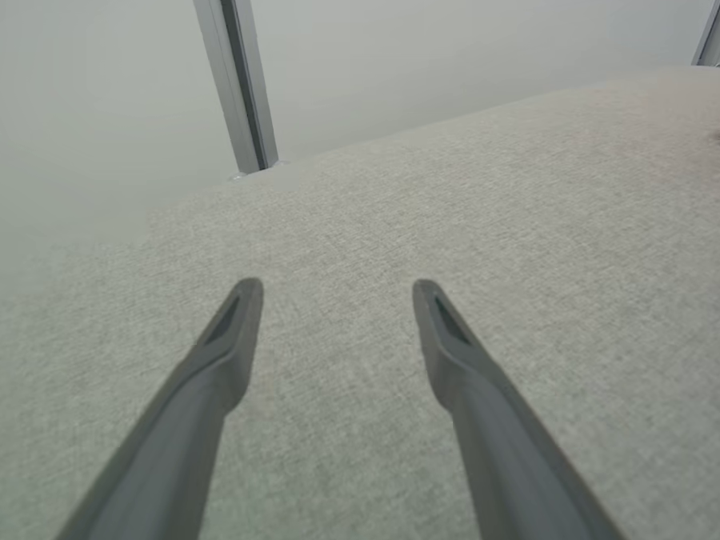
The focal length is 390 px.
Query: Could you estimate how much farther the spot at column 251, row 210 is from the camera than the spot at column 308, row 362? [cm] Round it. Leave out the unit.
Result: 9
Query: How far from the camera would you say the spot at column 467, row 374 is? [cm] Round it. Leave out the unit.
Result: 8
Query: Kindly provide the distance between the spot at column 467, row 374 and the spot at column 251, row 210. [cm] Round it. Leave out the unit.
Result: 19
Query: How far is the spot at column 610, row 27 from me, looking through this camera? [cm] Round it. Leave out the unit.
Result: 72
